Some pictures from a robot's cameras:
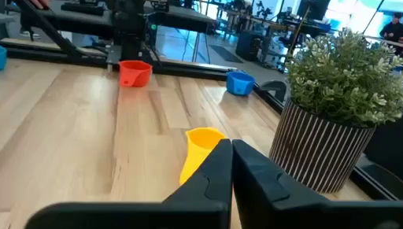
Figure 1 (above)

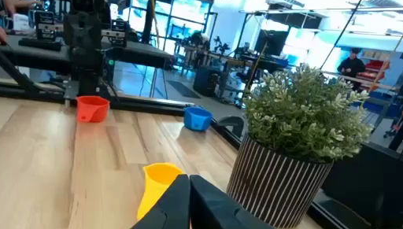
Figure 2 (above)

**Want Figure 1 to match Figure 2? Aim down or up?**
Up

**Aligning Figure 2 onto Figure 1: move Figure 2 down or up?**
Up

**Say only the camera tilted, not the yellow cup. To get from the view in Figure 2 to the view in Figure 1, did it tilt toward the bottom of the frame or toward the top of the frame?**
Toward the bottom of the frame

